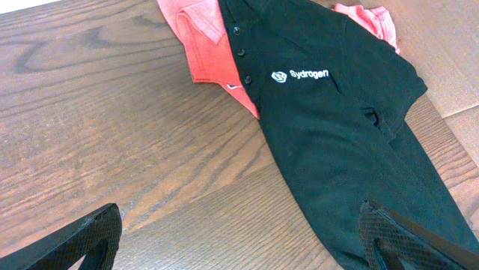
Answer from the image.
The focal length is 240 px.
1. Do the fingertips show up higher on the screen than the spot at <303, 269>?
Yes.
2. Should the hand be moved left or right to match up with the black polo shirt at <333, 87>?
Right, as far as I can tell.
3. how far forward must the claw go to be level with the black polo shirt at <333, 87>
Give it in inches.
11.1 in along the approach axis.
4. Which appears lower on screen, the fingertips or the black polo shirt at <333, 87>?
The fingertips are lower in the camera image.
